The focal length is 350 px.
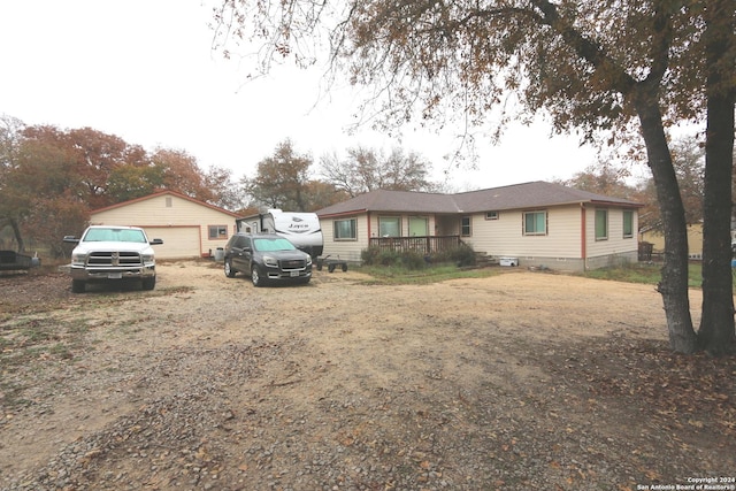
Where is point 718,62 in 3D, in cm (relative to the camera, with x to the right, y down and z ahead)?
(295, -154, 294)

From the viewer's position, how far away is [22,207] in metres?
19.9

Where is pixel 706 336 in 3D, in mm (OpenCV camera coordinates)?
(3956, 1061, 4074)

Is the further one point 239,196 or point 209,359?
point 239,196

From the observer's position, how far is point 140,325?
227 inches

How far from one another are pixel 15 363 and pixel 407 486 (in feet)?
15.5

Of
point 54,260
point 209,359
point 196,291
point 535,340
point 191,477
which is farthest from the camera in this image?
point 54,260

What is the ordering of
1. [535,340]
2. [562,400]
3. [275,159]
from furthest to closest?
[275,159]
[535,340]
[562,400]

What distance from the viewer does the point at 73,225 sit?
1742cm

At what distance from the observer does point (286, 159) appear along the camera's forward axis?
33969 mm

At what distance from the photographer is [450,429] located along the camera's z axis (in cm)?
273

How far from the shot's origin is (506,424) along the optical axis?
2801 millimetres

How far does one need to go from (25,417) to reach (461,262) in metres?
15.6

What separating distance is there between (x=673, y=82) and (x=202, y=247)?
958 inches

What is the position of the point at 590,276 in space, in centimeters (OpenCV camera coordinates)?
(843, 118, 1322)

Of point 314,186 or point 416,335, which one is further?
point 314,186

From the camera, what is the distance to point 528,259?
16.0 m

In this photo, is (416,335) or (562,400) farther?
(416,335)

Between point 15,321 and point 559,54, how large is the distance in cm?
934

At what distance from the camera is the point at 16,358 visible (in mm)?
4207

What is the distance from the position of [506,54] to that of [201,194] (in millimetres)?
34246

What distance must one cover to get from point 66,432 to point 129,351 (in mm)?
2007

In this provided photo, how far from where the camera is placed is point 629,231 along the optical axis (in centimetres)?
1738
